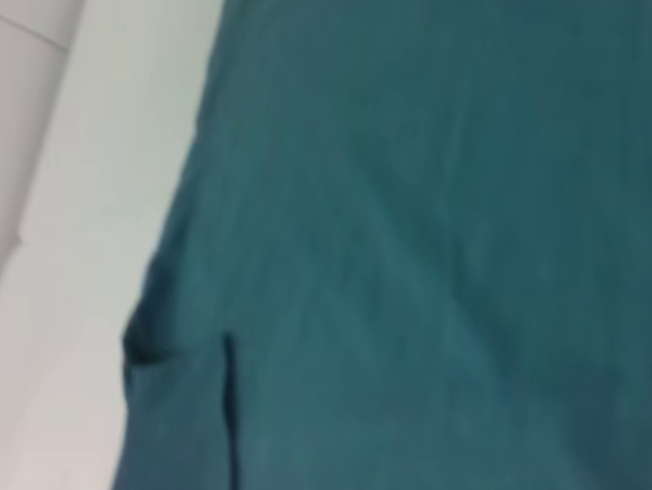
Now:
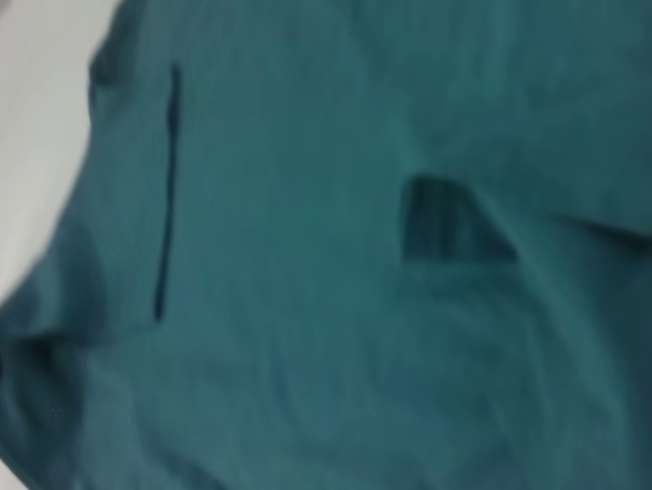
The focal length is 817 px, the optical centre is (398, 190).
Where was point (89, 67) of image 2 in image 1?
[123, 337]
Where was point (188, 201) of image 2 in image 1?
out of view
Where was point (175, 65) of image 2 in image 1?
[227, 336]
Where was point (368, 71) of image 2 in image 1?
[496, 364]
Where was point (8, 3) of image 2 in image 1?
[19, 243]
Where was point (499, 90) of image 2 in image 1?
out of view
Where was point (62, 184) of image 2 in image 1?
[95, 482]
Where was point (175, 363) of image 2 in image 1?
out of view
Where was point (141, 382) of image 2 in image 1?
out of view
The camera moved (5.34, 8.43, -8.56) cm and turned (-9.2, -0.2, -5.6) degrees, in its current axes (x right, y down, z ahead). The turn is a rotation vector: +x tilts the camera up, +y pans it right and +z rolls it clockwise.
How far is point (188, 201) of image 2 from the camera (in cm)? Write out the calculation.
In image 1: out of view, so can't triangulate
Depth: about 51.5 cm
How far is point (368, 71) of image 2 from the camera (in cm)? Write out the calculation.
In image 1: (496, 364)
Lens distortion: small
Corrected for the turn = (496, 364) rotated by (9.2, 0.2, 5.6) degrees = (486, 239)
Disparity in y = 239 - 71 = 168 px
Pixels from centre = 239 - 190 = 49 px
Depth = (focal length * move down - pixels from centre * move ahead) / disparity = (817 * 8.43 - 49 * (-8.56)) / 168 = (6887.31 - (-419.44)) / 168 = 7306.75 / 168 = 43.5 cm
